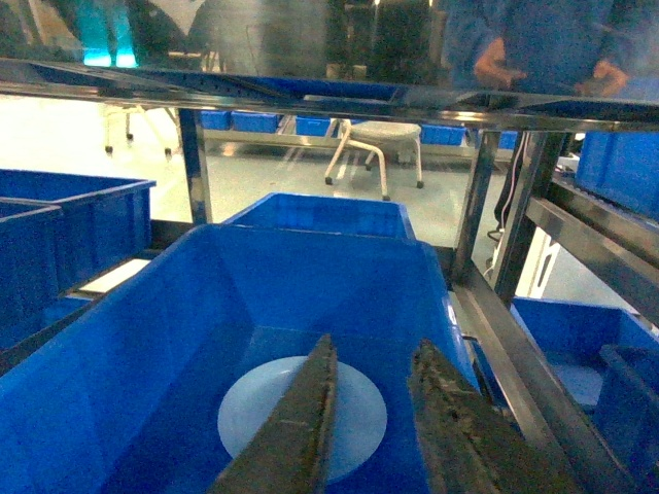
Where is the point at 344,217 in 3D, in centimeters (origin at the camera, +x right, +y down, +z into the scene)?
(2.6, -9.7, 104.1)

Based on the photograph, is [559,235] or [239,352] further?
[559,235]

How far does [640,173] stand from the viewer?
74.9 cm

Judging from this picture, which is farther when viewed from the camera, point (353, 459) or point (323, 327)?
point (323, 327)

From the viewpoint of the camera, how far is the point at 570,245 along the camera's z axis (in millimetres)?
708

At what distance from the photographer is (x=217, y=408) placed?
49.4 centimetres

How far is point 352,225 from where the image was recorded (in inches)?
40.99

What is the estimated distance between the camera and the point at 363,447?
0.430 metres

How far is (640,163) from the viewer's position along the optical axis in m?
0.752

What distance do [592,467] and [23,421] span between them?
52.2 cm

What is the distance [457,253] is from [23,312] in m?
0.842

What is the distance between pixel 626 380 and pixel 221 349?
0.620 m

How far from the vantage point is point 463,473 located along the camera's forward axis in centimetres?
7.0

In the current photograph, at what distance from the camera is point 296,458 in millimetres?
64

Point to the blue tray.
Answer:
[309, 278]

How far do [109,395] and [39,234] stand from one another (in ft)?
1.458

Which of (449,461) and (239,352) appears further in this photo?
(239,352)

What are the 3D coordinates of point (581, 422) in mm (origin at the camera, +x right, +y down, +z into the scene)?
(281, 189, 465)
